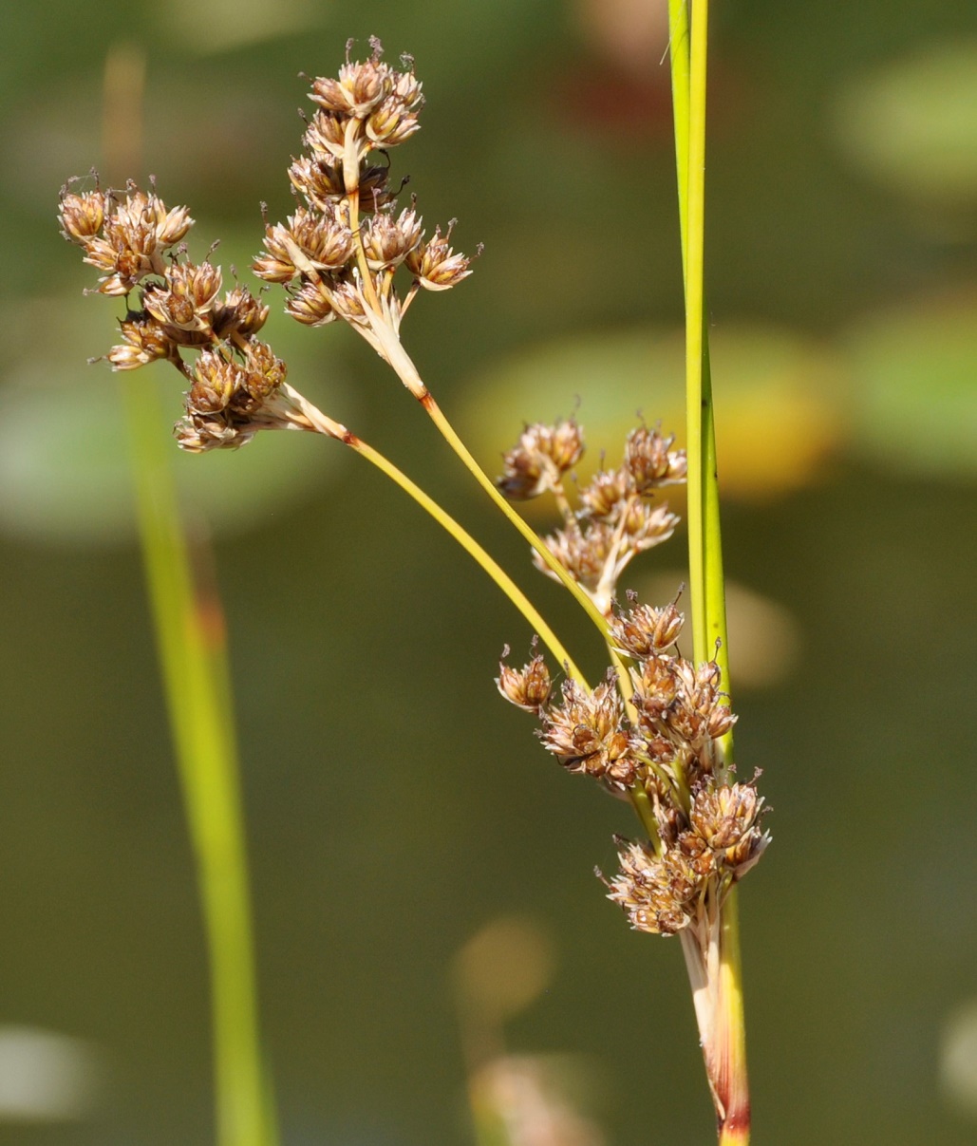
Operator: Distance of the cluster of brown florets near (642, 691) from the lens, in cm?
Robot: 13.1 cm
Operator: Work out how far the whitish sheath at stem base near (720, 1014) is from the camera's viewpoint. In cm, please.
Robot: 12.8 cm
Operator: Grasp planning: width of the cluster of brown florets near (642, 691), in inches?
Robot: 0.6 in
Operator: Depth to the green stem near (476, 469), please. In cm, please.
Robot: 12.9 cm
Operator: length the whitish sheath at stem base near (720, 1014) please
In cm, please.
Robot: 1.7 cm
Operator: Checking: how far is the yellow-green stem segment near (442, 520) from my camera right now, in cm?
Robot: 13.0 cm
